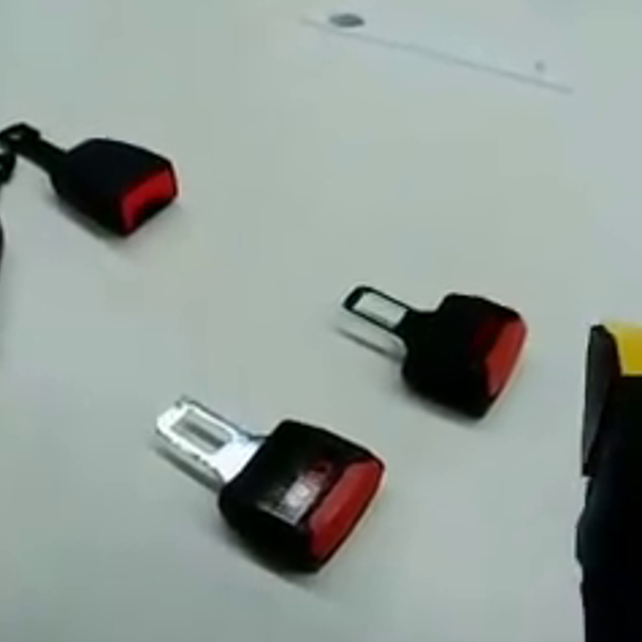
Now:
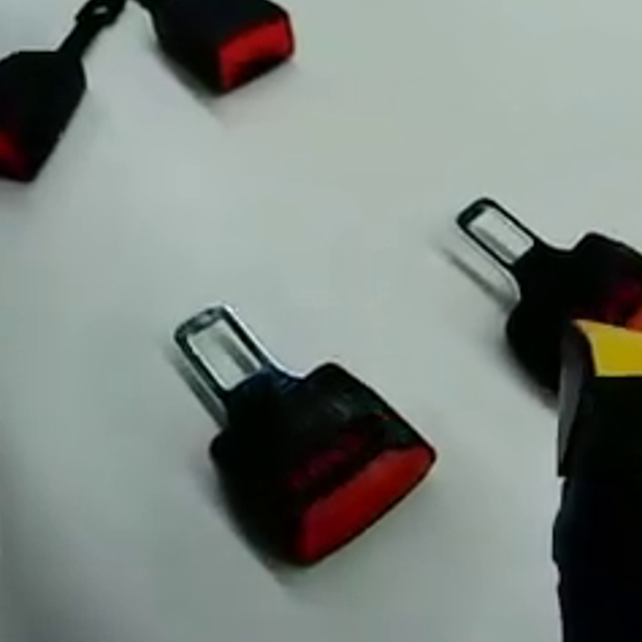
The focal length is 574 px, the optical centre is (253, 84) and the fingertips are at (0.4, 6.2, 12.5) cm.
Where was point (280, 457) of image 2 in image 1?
[273, 489]
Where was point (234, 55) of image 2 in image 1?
[133, 201]
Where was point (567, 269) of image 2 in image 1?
[437, 324]
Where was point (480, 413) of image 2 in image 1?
[401, 439]
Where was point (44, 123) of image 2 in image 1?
out of view
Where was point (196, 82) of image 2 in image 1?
[100, 227]
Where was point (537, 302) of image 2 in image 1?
[419, 352]
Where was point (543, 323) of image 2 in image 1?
[431, 367]
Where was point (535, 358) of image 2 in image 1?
[440, 392]
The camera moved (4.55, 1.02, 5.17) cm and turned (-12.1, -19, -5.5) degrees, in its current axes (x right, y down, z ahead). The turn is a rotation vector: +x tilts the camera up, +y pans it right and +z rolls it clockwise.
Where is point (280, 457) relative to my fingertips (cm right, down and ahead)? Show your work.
Match in image 1: (273, 489)
Lens distortion: too large to triangulate
Depth by eye ≈ 12.2 cm
Right of the camera ≈ 0.7 cm
Down from the camera ≈ 9.4 cm
Offset = (right, down, depth) - fingertips = (0.7, 9.4, 12.2) - (0.4, 6.2, 12.5) = (0.3, 3.2, -0.3) cm
Would closing now pinch that exact spot? no
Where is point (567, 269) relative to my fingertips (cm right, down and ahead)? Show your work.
Match in image 1: (437, 324)
Lens distortion: too large to triangulate
Depth by eye ≈ 16.0 cm
Right of the camera ≈ 10.2 cm
Down from the camera ≈ 6.0 cm
Offset = (right, down, depth) - fingertips = (10.2, 6.0, 16.0) - (0.4, 6.2, 12.5) = (9.8, -0.2, 3.5) cm
Would closing now pinch that exact spot? no
